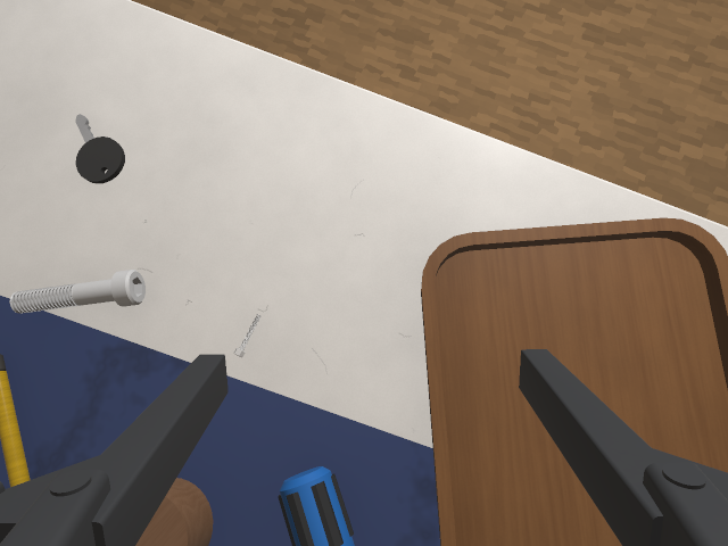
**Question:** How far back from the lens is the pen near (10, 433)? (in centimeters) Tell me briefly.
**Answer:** 25 cm from the camera.

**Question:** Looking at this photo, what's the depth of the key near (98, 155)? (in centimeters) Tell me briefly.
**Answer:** Estimated at 28 cm.

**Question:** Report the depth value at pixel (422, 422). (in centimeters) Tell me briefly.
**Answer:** 24 cm from the camera.

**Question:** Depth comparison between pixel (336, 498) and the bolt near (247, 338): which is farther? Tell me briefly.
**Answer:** The bolt near (247, 338) is farther.

